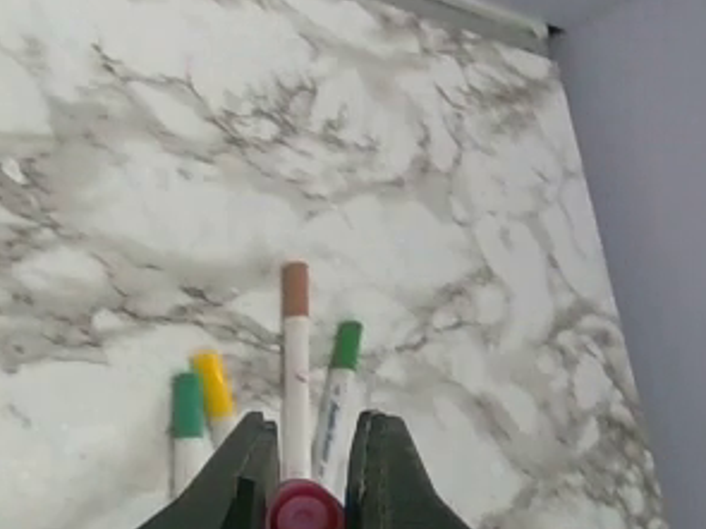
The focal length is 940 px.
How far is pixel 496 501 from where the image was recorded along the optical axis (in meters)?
0.574

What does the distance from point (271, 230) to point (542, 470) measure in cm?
26.1

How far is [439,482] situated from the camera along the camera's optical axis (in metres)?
0.540

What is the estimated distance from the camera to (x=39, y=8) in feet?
1.412

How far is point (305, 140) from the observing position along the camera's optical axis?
539mm

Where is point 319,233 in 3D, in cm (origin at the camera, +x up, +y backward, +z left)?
(1.7, -52.5, 1.8)

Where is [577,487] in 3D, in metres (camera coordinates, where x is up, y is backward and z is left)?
(-0.156, -0.648, -0.158)

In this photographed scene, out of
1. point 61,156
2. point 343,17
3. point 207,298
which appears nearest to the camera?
point 61,156

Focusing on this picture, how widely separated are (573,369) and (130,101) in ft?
1.272

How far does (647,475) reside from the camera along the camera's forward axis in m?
0.725

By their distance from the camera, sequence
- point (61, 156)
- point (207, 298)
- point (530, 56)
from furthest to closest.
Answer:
point (530, 56) → point (207, 298) → point (61, 156)

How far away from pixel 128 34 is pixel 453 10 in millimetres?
316

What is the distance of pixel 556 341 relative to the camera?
2.234 feet

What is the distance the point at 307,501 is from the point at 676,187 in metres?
0.721

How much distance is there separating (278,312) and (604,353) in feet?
1.116

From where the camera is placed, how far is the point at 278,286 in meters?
0.491

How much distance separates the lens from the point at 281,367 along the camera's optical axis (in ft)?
1.558

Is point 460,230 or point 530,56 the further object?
point 530,56

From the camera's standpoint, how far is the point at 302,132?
1.768 ft

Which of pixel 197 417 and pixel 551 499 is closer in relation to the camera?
pixel 197 417

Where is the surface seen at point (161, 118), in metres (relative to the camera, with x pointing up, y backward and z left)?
(0.071, -0.465, 0.094)

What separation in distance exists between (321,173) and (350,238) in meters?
0.040
